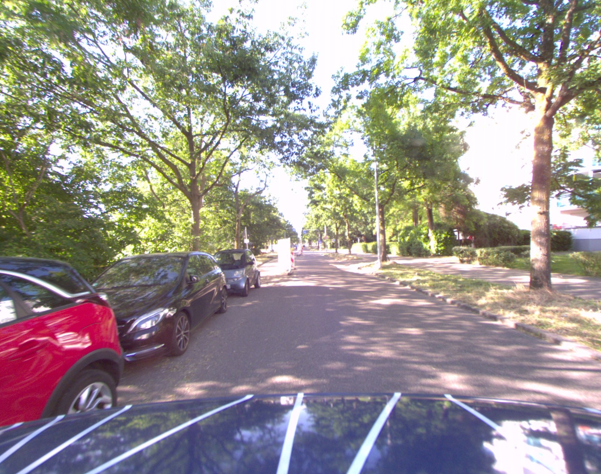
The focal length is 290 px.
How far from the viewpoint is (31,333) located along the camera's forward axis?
192 cm

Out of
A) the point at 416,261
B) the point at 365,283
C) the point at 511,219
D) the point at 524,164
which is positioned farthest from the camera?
the point at 524,164

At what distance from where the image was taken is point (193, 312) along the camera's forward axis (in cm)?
483

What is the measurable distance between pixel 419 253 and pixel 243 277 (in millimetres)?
20102

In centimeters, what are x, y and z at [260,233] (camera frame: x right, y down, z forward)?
(-499, -34, 3629)

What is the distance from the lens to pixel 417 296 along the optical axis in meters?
9.33

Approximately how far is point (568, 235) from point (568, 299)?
20104 mm

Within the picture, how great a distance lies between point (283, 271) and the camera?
60.2 feet

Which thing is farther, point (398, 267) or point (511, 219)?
point (398, 267)

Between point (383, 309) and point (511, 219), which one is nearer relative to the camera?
point (383, 309)

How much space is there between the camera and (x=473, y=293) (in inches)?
331

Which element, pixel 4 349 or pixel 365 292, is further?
pixel 365 292

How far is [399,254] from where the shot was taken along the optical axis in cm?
2985

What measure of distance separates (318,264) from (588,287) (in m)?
17.3

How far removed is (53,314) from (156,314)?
6.09 feet

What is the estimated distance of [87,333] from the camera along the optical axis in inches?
91.1

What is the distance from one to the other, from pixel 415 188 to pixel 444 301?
42.1 feet

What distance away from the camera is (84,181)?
816 cm

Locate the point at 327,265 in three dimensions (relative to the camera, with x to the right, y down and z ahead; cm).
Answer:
(219, 238, 2330)

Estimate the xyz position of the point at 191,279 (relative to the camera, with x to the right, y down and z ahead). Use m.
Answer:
(-2.23, 0.87, 5.85)

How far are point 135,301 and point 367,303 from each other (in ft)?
19.3

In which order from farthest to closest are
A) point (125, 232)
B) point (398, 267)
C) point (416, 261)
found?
1. point (416, 261)
2. point (398, 267)
3. point (125, 232)

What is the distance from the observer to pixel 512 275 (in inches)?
497
